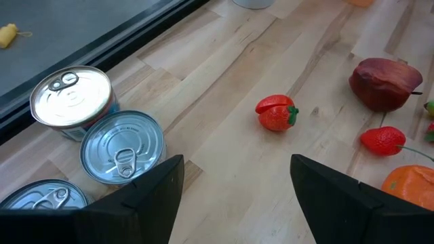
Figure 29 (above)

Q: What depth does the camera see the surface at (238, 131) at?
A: 28.4 cm
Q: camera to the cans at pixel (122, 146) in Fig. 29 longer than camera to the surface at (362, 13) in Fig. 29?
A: no
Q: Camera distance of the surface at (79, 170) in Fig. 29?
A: 24.7 cm
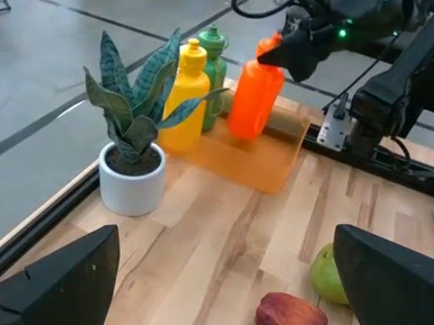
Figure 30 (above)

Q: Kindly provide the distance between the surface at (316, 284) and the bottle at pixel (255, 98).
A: 32.0 cm
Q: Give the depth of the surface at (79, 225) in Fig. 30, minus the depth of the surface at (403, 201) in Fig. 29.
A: 43.6 cm
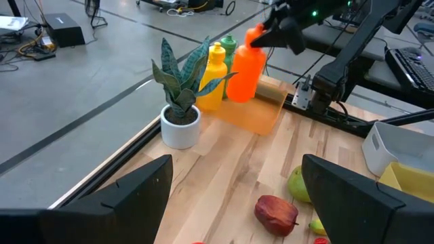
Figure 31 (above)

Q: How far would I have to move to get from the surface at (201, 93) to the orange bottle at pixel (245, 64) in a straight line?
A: 12.6 cm
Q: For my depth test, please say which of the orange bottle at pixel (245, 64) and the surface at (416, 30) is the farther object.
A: the surface at (416, 30)
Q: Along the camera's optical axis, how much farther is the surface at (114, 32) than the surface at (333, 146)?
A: 244.7 cm
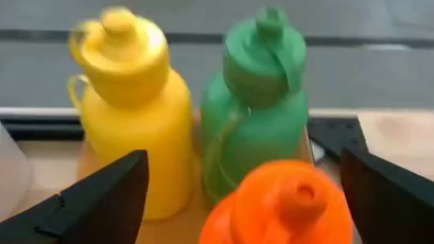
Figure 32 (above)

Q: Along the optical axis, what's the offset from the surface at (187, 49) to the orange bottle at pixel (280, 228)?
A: -155.9 cm
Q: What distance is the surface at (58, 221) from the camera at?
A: 6.4 cm
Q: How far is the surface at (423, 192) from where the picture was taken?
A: 7.4 cm
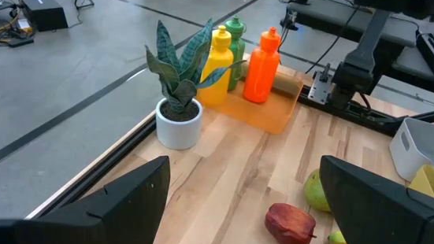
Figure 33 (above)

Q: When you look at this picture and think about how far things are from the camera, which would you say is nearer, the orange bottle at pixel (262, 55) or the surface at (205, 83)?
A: the surface at (205, 83)
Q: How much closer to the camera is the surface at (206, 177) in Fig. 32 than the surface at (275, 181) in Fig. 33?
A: 26.4 cm
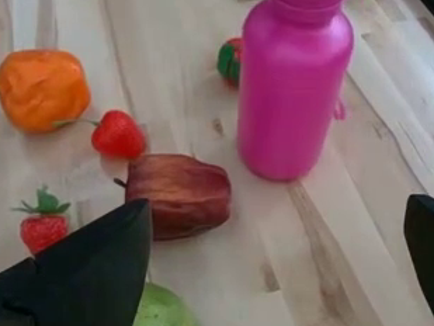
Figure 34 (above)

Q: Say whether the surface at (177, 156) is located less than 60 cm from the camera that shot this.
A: yes
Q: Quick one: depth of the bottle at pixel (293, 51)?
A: 26.4 cm
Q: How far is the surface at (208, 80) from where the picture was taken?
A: 44.2 cm
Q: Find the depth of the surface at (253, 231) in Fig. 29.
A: 22.6 cm
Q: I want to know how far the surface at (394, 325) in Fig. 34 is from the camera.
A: 31.1 cm
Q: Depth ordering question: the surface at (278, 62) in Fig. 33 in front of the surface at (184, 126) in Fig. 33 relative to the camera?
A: no
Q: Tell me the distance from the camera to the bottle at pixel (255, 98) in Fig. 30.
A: 63.3 cm
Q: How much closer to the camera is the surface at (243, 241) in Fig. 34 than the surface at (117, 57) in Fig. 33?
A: 206.4 cm
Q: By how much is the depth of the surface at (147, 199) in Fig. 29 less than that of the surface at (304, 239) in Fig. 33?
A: 30.8 cm
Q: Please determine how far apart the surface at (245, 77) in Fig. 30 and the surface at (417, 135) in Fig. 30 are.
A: 214.0 cm
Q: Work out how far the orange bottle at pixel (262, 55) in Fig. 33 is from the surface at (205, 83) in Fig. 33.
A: 22.0 cm
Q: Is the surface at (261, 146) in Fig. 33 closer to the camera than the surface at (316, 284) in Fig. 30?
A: no
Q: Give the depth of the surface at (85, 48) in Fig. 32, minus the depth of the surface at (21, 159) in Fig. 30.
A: -159.6 cm
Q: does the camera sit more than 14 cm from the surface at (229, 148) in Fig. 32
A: yes
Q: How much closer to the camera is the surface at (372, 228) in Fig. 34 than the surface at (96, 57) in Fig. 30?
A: 241.7 cm
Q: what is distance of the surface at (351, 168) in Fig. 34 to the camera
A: 38.3 cm
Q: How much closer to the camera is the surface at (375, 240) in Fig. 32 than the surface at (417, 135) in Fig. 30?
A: 229.5 cm
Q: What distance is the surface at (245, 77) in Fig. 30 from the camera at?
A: 62.8 cm
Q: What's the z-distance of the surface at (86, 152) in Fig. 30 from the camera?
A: 189.9 cm
